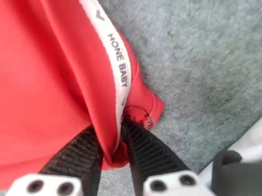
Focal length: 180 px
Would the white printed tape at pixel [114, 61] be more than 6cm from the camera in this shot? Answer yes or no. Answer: Yes
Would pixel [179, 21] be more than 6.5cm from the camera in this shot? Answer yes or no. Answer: Yes
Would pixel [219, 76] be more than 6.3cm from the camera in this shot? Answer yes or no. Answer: Yes
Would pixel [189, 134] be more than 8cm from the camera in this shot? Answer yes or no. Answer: Yes
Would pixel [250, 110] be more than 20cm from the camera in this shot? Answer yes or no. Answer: No
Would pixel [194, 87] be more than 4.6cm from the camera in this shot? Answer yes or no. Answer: Yes
